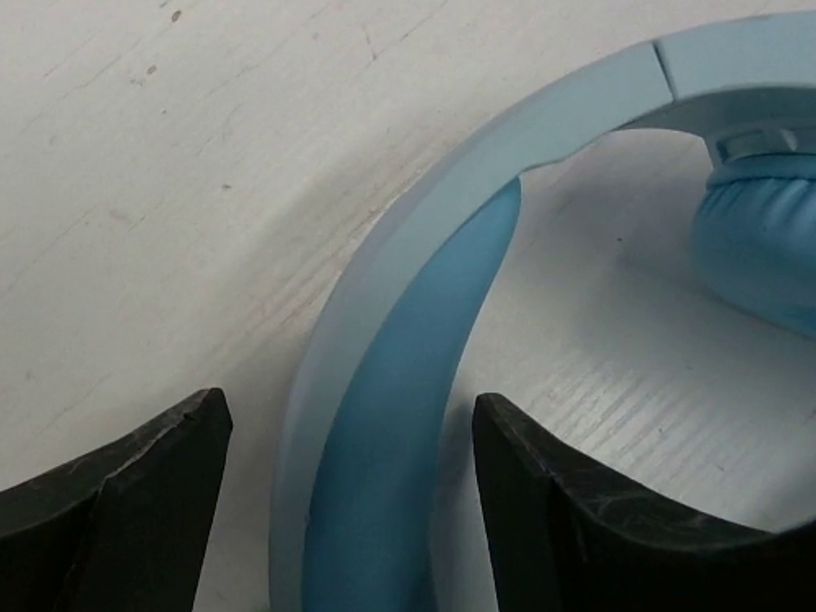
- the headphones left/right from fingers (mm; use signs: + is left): -70
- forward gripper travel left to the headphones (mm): 8
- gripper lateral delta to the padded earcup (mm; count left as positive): -78
